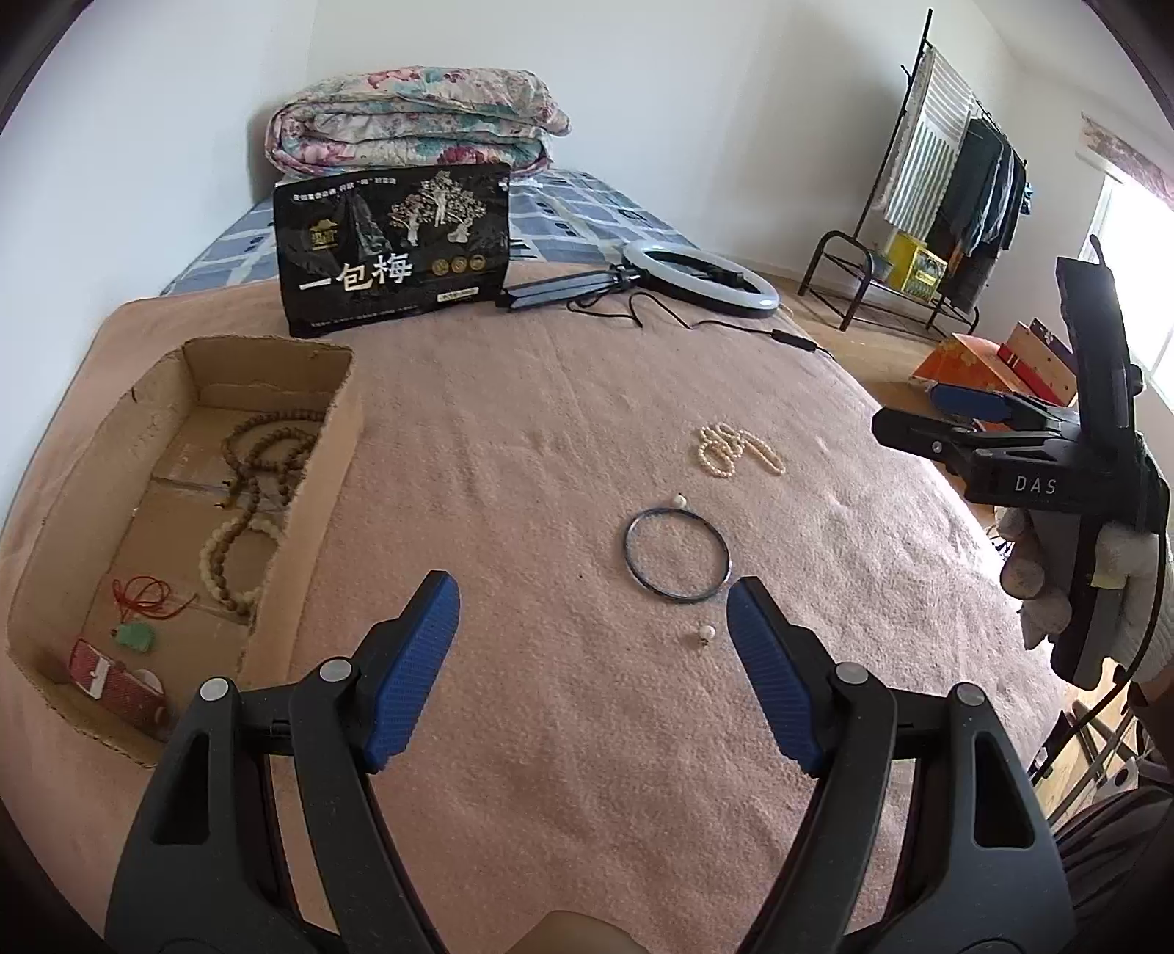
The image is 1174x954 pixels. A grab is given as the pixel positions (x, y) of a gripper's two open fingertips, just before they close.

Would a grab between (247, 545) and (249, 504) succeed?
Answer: Yes

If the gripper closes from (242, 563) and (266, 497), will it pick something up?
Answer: Yes

